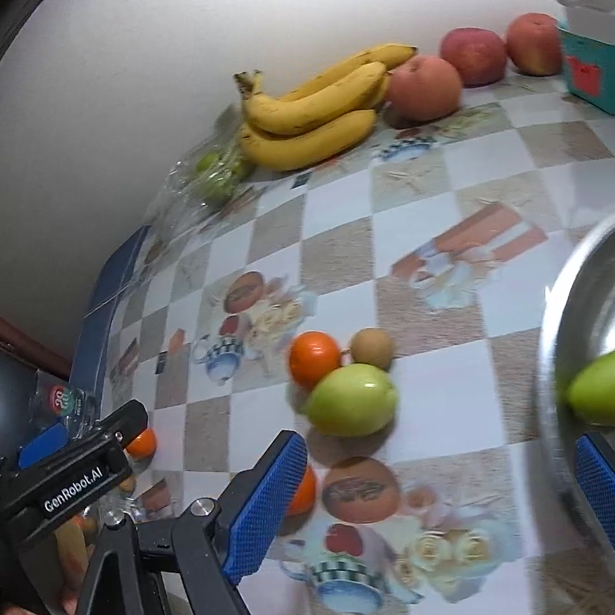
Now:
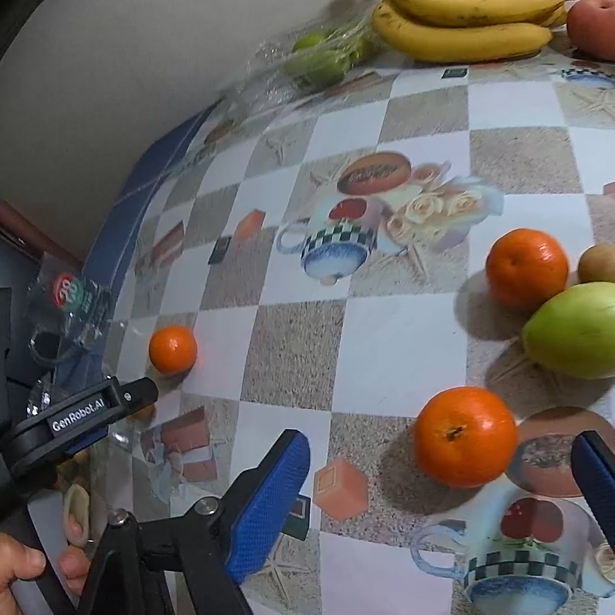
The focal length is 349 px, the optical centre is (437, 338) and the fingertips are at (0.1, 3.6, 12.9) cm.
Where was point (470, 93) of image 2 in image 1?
[306, 201]
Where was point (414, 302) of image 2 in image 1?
[264, 392]
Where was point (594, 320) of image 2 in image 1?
[327, 398]
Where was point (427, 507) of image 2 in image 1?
[282, 531]
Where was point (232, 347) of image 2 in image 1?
[175, 434]
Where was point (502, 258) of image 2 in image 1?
[291, 359]
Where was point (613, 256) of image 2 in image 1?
[366, 338]
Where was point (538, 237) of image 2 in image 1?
[315, 337]
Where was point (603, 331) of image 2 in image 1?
[334, 404]
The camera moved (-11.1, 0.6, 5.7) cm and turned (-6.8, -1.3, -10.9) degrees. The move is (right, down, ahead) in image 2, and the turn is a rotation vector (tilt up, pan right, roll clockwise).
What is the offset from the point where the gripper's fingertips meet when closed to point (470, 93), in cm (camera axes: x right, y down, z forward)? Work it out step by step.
In image 1: (306, 201)
Lens distortion: too large to triangulate
Depth ≈ 22.1 cm
Right of the camera ≈ 2.5 cm
Down from the camera ≈ -19.1 cm
From the fingertips = (right, down, depth) - fingertips = (2.5, -19.1, 22.1) - (0.1, 3.6, 12.9) = (2.4, -22.7, 9.2) cm
Between the fingers? no
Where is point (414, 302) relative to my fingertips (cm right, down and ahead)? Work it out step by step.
In image 1: (264, 392)
Lens distortion: too large to triangulate
Depth ≈ 17.7 cm
Right of the camera = (x - centre x) × depth / focal length = (414 - 437) × 17.7 / 349 = -1.2 cm
Down from the camera = (y - centre y) × depth / focal length = (302 - 338) × 17.7 / 349 = -1.8 cm
From the fingertips = (right, down, depth) - fingertips = (-1.2, -1.8, 17.7) - (0.1, 3.6, 12.9) = (-1.3, -5.4, 4.8) cm
Between the fingers? no
